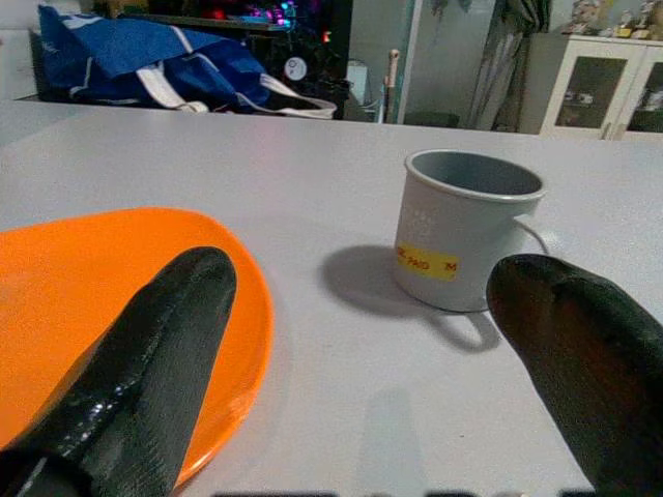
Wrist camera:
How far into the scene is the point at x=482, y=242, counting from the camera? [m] I'd say 0.224 m.
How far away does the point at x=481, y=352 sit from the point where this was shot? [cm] Maybe 22.2 cm.
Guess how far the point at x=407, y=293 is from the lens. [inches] I'd say 10.5 in.
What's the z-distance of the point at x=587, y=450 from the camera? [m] Around 0.073 m.
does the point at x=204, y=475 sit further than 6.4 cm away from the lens yes
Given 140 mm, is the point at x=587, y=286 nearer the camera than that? yes
